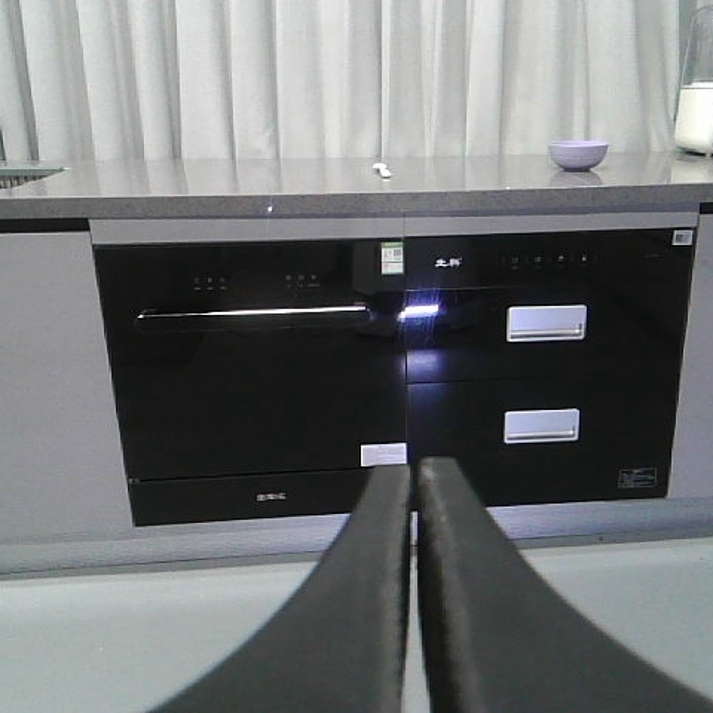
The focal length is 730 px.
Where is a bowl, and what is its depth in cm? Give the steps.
Position in the image: (577, 155)
Opposite edges: (550, 155), (603, 155)
Size in pixels = 603 − 550 = 53 px
True size ≈ 11.4 cm
Depth = focal length × true size ÷ size in pixels = 730 × 11.4 ÷ 53 = 157.0 cm
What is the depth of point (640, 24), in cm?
193.4
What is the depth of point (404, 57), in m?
1.916
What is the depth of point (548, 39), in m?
1.918
